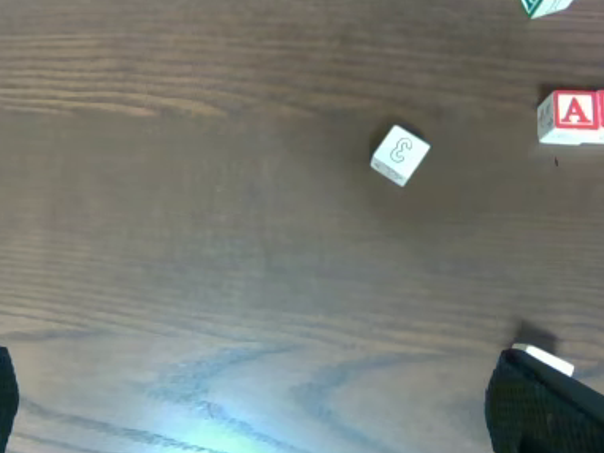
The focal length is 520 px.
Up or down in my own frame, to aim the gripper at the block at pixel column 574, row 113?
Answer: Move down.
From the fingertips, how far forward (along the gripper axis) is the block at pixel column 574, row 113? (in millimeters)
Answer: That'd be 280 mm.
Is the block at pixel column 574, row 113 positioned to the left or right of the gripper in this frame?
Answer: Going by the photo, right.
